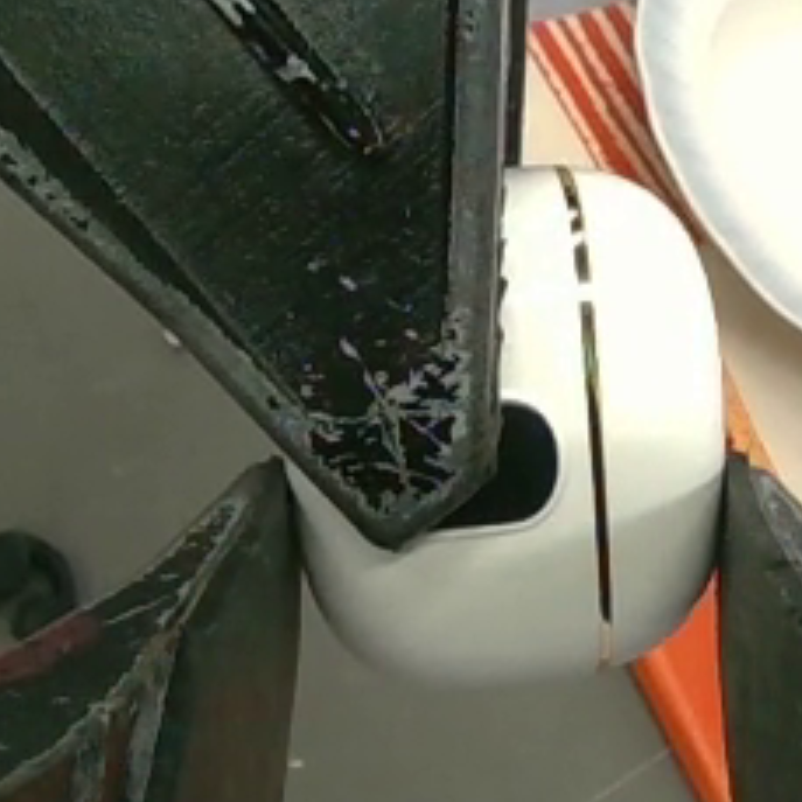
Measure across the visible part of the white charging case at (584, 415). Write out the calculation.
Physical size ≈ 5.1 cm
Endpoints: (396, 670), (700, 259)
Size in pixels = √((700 - 396)² + (670 - 259)²) = 511 px
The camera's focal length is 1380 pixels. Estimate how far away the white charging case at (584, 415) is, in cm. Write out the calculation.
Depth = focal length × physical size / size in pixels = 1380 × 5.1 / 511 = 13.8 cm
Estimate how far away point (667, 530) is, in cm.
13.5
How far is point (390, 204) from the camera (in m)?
0.12
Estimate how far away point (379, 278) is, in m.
0.12
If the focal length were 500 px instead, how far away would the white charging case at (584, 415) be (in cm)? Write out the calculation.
Depth = focal length × physical size / size in pixels = 500 × 5.1 / 511 = 5.0 cm
